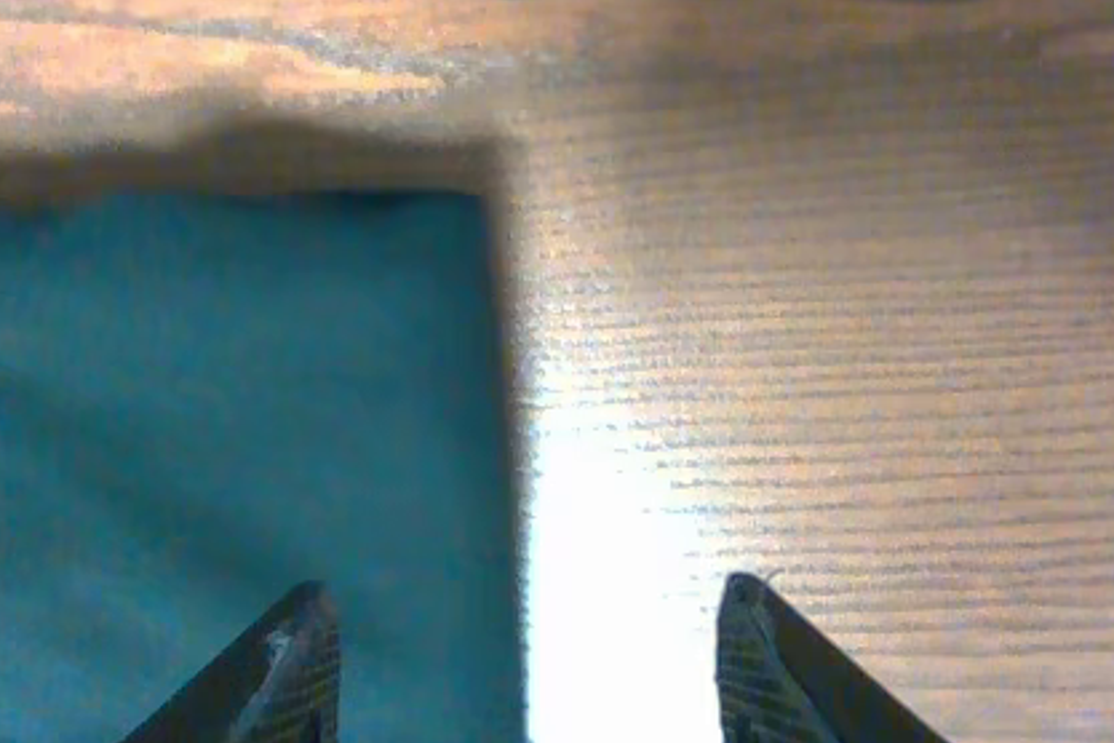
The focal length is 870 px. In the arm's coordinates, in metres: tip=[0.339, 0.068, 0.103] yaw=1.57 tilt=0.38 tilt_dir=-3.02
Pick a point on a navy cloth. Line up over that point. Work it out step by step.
Navy cloth: at (92, 418)
Where the gripper would land: (545, 448)
Error right in the picture ≈ -0.111 m
Error up in the picture ≈ 0.006 m
Picture right, in the arm's axes = (cos(yaw), sin(yaw)) = (cos(1.57), sin(1.57)) = (0.001, 1.000)
Picture up, in the arm's axes = (-sin(yaw), cos(yaw)) = (-1.000, 0.001)
Move = error right * picture right + error up * picture up = -0.111 * (0.001, 1.000) + 0.006 * (-1.000, 0.001) = (-0.006, -0.111) m
Target = tip + move = (0.339, 0.068) + (-0.006, -0.111) = (0.333, -0.043) m
Length of the move = sqrt((-0.006)^2 + (-0.111)^2) = 0.111 m
Lined up before moving (within 0.02 m)? 0.111 >= 0.02, so no
